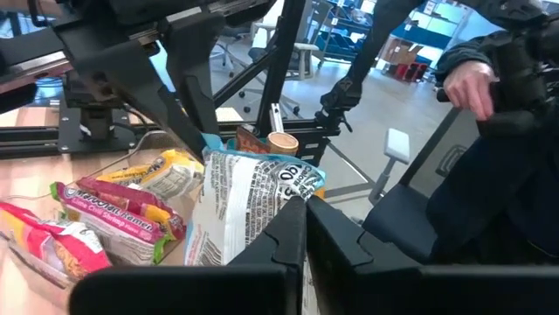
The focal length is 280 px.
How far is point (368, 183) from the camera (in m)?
2.29
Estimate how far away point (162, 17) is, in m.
0.15
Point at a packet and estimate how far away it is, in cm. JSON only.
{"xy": [133, 237], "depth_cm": 29.6}
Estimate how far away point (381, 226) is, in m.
1.04
